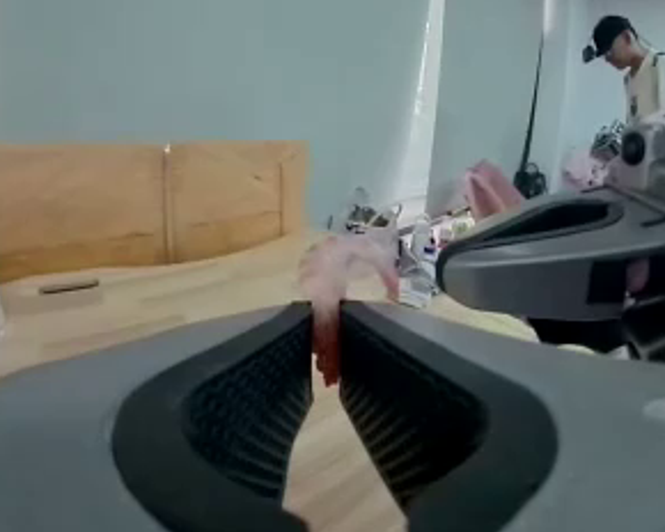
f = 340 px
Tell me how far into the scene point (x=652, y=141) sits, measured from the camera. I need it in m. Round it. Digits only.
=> 0.14
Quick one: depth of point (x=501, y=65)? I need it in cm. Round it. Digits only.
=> 198
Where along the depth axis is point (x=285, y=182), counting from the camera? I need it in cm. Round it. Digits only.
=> 96
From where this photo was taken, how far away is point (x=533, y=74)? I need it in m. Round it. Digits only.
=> 2.39
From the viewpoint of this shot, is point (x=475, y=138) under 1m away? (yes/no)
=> no
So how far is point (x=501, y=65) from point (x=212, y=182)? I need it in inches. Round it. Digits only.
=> 87
